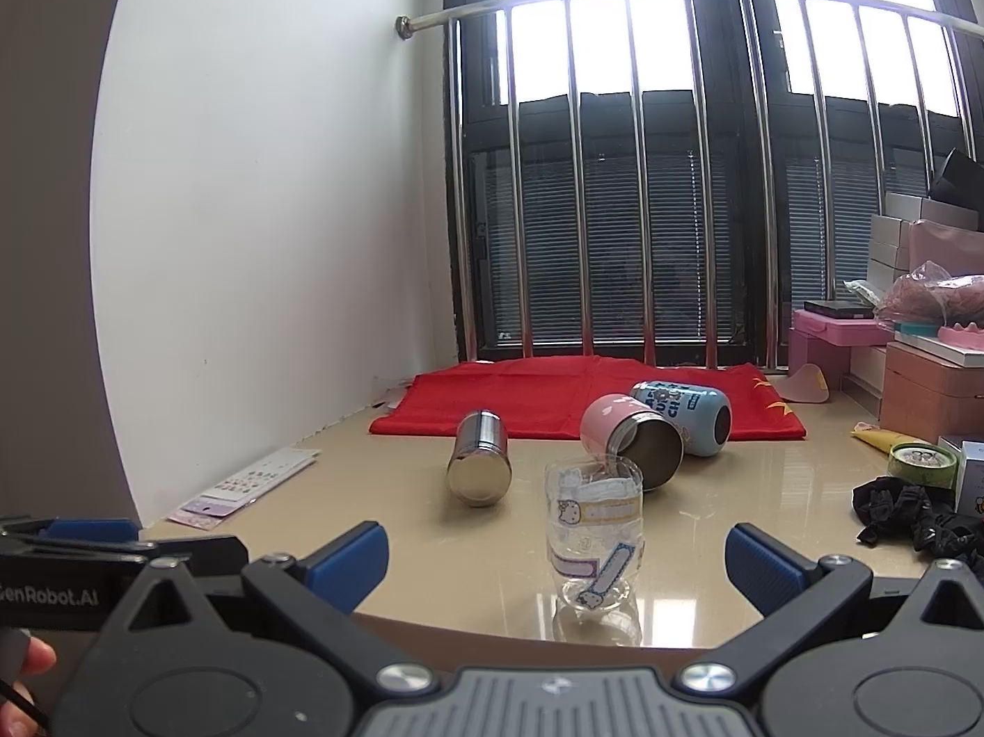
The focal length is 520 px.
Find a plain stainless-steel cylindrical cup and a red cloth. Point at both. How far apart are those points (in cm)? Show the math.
Plain stainless-steel cylindrical cup: pixel (479, 466), depth ≈ 50.6 cm
Red cloth: pixel (557, 400), depth ≈ 83.6 cm
Difference in the image plane ≈ 9.9 cm
Depth difference = 83.6 − 50.6 = 33.0 cm
Total distance = √(difference in the image plane² + depth difference²) = √(9.9² + 33.0²) = 34.5 cm
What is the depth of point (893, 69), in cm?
82.7
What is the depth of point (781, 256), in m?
1.03
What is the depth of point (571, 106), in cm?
97.5
